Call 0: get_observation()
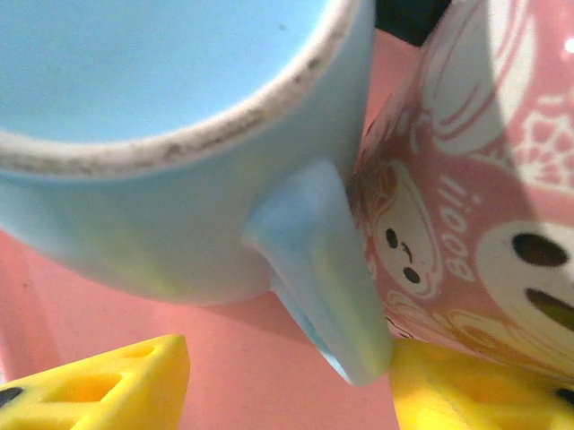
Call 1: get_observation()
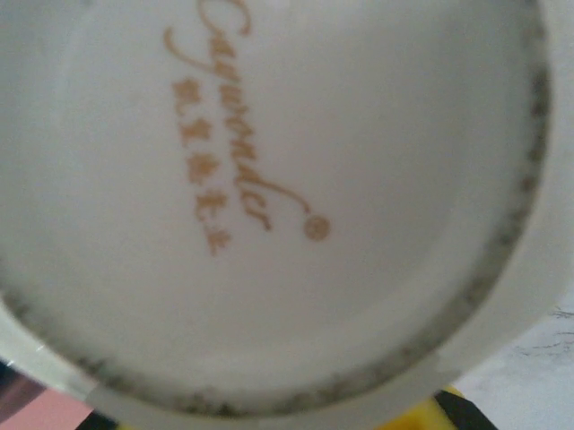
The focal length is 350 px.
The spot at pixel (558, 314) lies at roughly 14.0 cm from the camera.
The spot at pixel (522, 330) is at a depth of 14.0 cm.
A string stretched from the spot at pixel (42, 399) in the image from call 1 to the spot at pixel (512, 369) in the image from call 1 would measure 19.1 cm.
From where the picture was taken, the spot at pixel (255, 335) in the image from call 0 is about 12.7 cm away.
